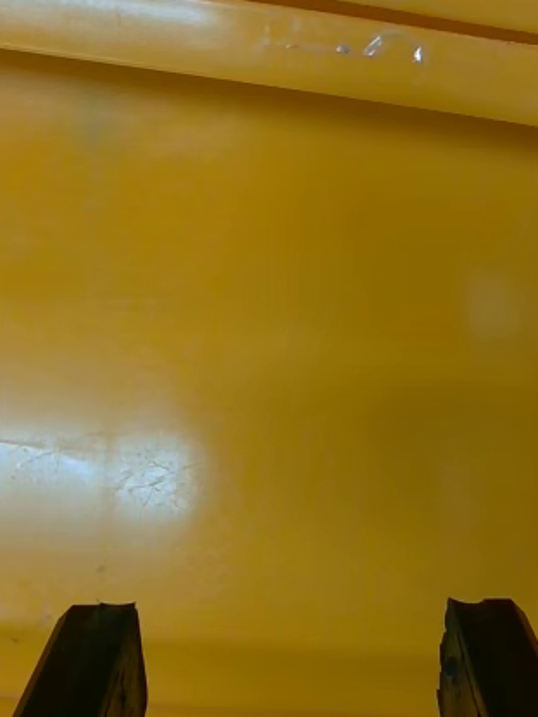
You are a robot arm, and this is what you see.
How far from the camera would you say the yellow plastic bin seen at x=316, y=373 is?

23.3 centimeters.

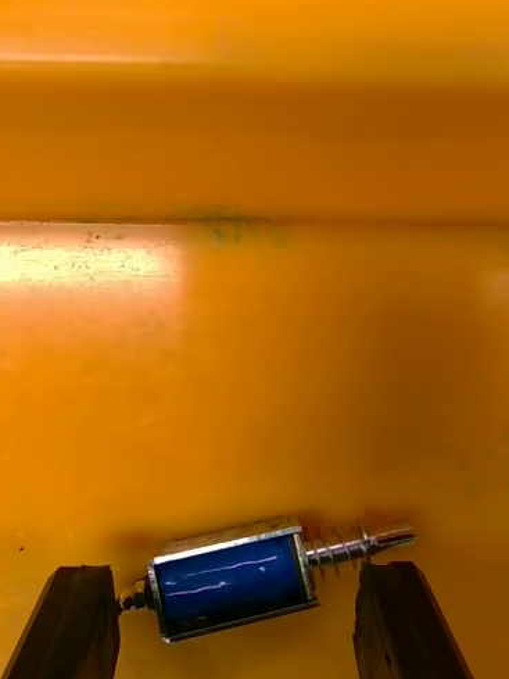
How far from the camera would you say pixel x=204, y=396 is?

11.6 centimeters.

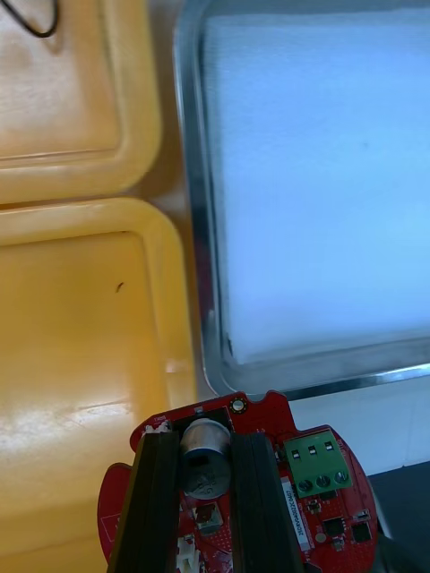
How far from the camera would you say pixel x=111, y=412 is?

26.3 centimeters.

